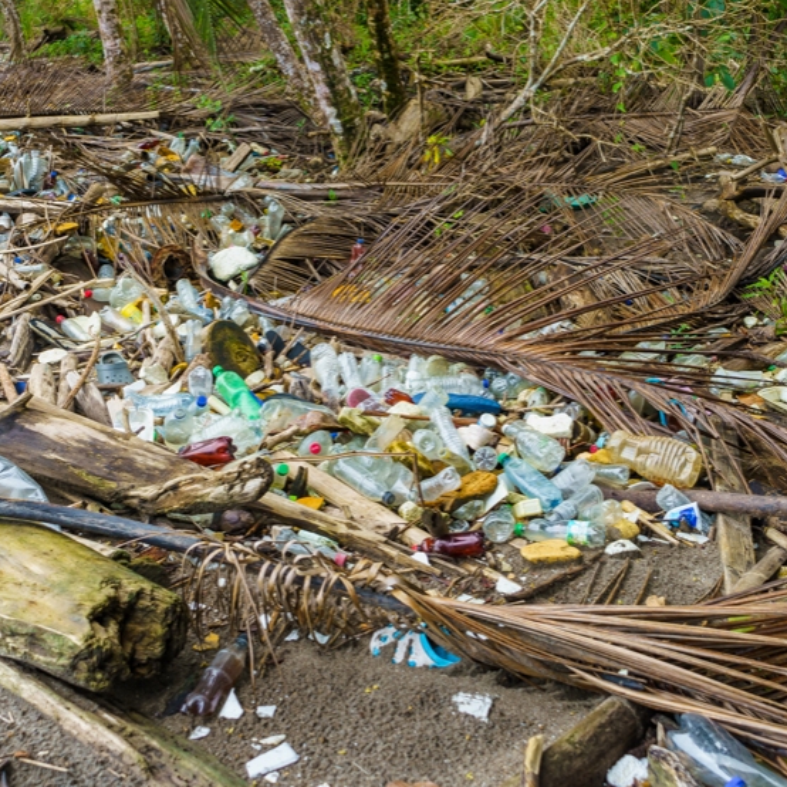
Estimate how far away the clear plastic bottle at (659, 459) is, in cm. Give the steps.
Edges: (605, 448), (701, 467)
True span: about 29.1 cm
Span in the image = sqrt((701 - 605)^2 + (467 - 448)^2) = 98 px
Focal length: about 970 px
Distance from the camera = focal length * true span / span in the image = 970 * 29.1 / 98 = 288.0 cm
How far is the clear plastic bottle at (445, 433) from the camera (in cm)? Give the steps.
Edges: (424, 393), (470, 468)
True span: about 28.1 cm
Span in the image = sqrt((470 - 424)^2 + (468 - 393)^2) = 88 px
Distance from the camera = focal length * true span / span in the image = 970 * 28.1 / 88 = 309.7 cm
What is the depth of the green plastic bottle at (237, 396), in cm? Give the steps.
Edges: (213, 369), (259, 417)
True span: about 23.4 cm
Span in the image = sqrt((259 - 213)^2 + (417 - 369)^2) = 66 px
Distance from the camera = focal length * true span / span in the image = 970 * 23.4 / 66 = 343.9 cm
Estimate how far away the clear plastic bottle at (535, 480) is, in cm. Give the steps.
Edges: (502, 457), (560, 503)
True span: about 21.7 cm
Span in the image = sqrt((560 - 502)^2 + (503 - 457)^2) = 74 px
Distance from the camera = focal length * true span / span in the image = 970 * 21.7 / 74 = 284.4 cm
